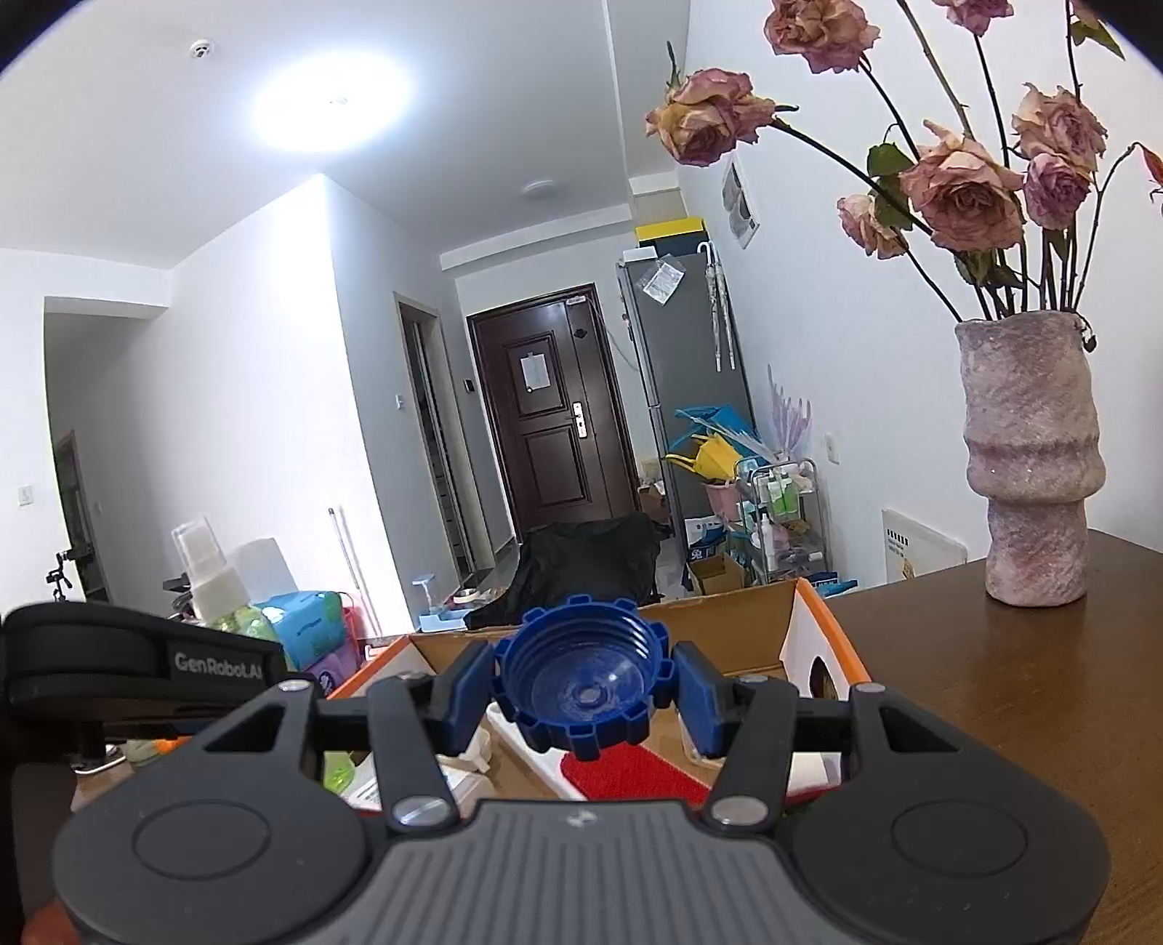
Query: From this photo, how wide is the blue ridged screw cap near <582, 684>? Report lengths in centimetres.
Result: about 4.5 centimetres
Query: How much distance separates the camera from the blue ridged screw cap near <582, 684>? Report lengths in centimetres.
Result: about 14.2 centimetres
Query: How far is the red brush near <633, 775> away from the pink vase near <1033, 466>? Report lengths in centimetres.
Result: about 36.4 centimetres
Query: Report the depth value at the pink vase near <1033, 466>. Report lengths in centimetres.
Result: about 30.5 centimetres
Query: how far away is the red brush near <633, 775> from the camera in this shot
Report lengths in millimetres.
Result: about 260 millimetres
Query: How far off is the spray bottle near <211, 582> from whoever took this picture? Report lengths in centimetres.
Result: about 17.3 centimetres
